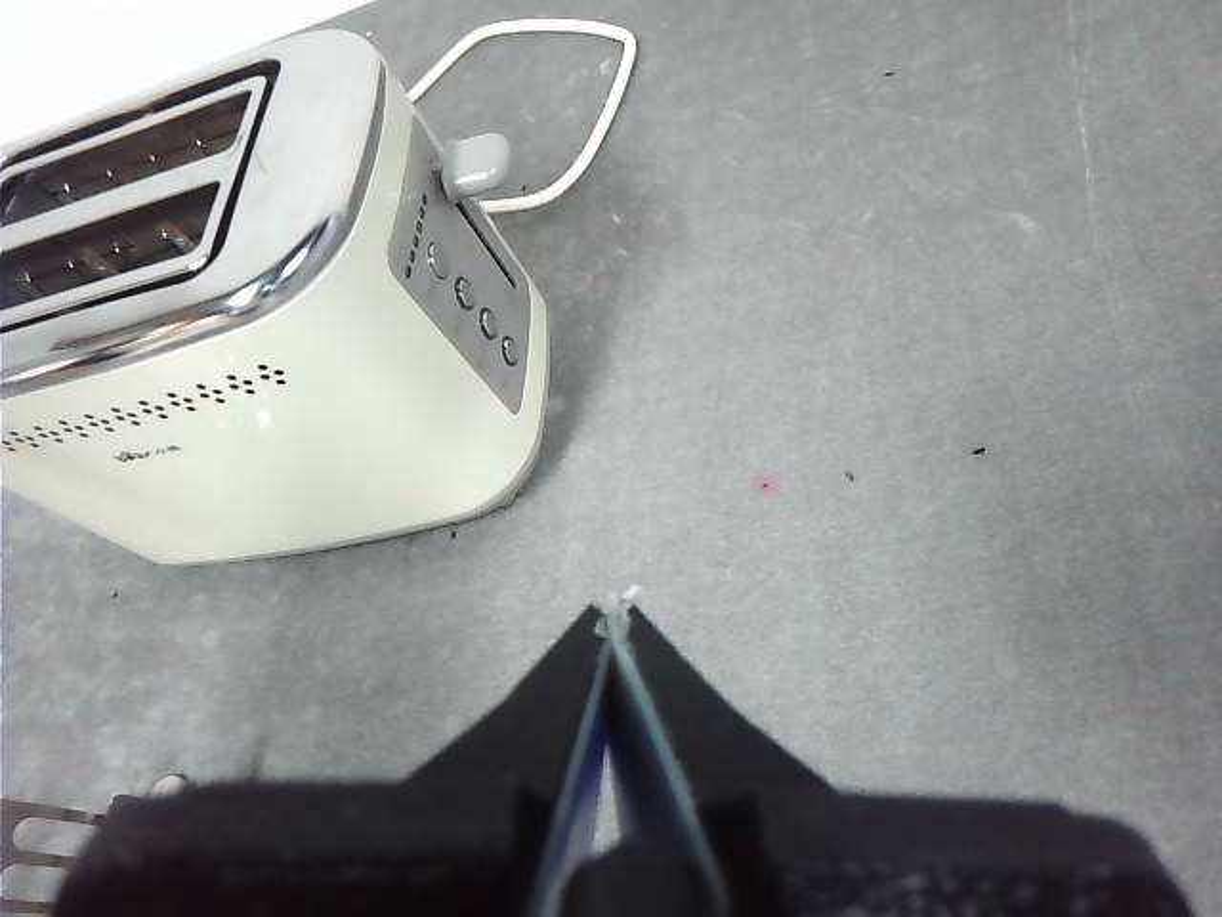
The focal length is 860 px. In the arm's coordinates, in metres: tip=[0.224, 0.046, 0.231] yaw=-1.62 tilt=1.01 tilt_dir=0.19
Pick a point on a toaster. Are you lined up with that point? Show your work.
Toaster: pixel (270, 383)
Where the gripper would land if lowered vertically: (839, 861)
Error right in the image ≈ -0.161 m
Error up in the image ≈ 0.143 m
Image right, in the arm's axes = (cos(yaw), sin(yaw)) = (cos(-1.62), sin(-1.62)) = (-0.049, -0.999)
Image up, in the arm's axes = (-sin(yaw), cos(yaw)) = (0.999, -0.049)
Move = error right · image right + error up · image up = -0.161 · (-0.049, -0.999) + 0.143 · (0.999, -0.049) = (0.151, 0.154) m
Goal = tip + move = (0.224, 0.046) + (0.151, 0.154) = (0.375, 0.200) m
Length of the move = √(0.151² + 0.154²) = 0.216 m
Lined up (within 0.02 m)? 0.216 ≥ 0.02, so no
